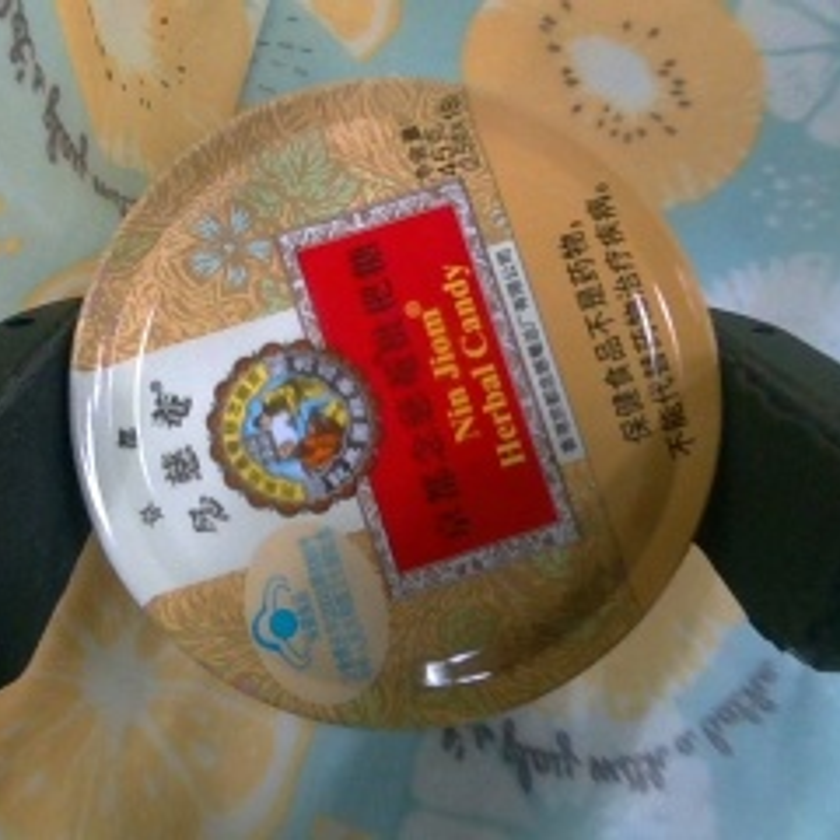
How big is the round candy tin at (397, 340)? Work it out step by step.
Real size ~ 6.3 cm
Edge pixels: (397, 82), (397, 726)
Apparent size = 726 - 82 = 644 px
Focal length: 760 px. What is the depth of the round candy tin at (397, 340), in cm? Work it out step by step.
Distance = focal length * real size / apparent size = 760 * 6.3 / 644 = 7.4 cm
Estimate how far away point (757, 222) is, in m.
0.116
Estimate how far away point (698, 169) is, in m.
0.119
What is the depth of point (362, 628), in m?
0.074
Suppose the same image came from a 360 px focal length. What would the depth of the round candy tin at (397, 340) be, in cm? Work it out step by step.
Distance = focal length * real size / apparent size = 360 * 6.3 / 644 = 3.5 cm
